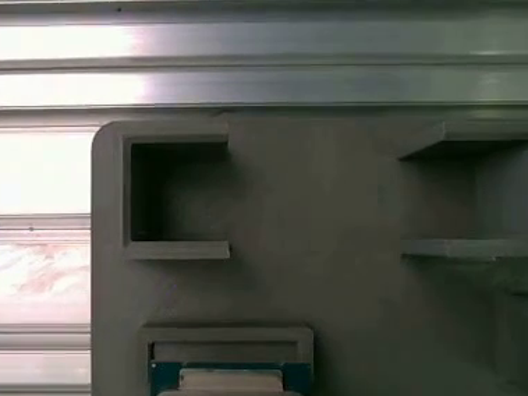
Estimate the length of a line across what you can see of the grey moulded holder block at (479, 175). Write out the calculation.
Actual span ≈ 3.9 cm
Endpoints: (478, 120), (482, 258)
Apparent span = √((482 - 478)² + (258 - 120)²) = 138 px
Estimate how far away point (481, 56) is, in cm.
20.2
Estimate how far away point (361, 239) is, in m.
0.194
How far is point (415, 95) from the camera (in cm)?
20.2
